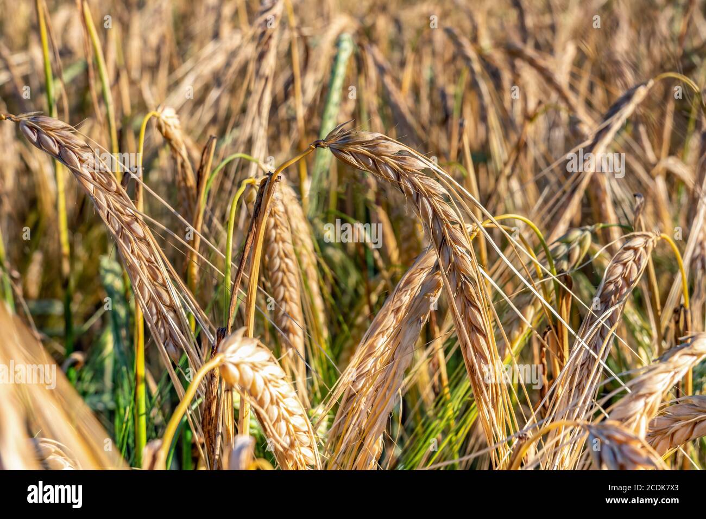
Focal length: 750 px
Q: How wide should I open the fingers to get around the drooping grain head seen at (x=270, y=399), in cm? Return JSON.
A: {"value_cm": 1}
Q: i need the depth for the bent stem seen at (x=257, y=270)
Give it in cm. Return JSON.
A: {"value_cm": 21}
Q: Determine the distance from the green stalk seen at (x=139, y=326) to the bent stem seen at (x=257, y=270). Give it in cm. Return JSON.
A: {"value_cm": 6}
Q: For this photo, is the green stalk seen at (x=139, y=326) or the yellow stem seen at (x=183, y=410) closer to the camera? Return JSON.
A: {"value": "yellow stem"}
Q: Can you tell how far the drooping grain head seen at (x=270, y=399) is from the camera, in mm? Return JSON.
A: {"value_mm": 196}
